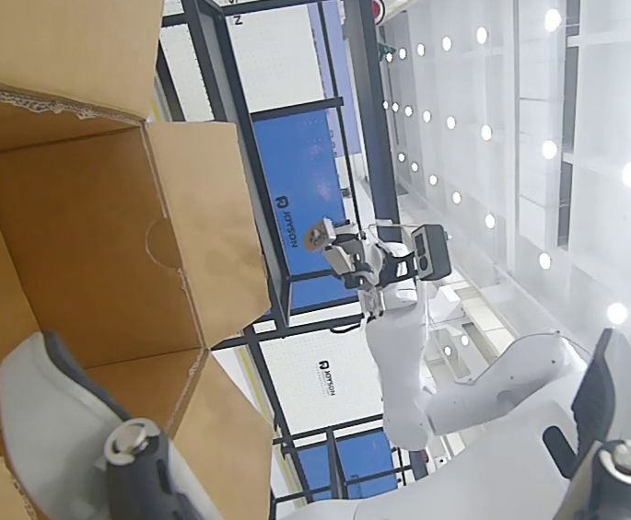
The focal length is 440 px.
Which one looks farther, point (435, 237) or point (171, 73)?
point (171, 73)

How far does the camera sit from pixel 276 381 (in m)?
3.628

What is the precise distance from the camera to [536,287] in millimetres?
6696

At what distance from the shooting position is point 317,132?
2.964 m

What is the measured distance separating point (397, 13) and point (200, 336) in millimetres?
9326

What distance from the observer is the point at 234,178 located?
0.548 meters

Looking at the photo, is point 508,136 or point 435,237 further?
point 508,136

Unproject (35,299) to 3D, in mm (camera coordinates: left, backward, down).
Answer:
(280, -476, 41)

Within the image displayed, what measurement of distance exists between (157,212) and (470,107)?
807.4cm

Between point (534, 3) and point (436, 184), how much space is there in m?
3.411

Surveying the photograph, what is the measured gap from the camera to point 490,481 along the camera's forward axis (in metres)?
0.457

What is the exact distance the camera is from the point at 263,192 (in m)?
1.403

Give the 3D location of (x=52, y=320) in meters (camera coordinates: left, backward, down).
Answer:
(0.267, -0.481, 0.063)

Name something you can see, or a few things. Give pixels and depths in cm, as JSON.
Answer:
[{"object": "box wall", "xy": [50, 235], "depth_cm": 46.5}]

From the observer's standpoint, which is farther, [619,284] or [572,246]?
[572,246]

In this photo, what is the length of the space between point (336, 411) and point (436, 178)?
6.134m

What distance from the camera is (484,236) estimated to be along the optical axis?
25.360ft

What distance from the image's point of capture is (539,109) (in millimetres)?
6255
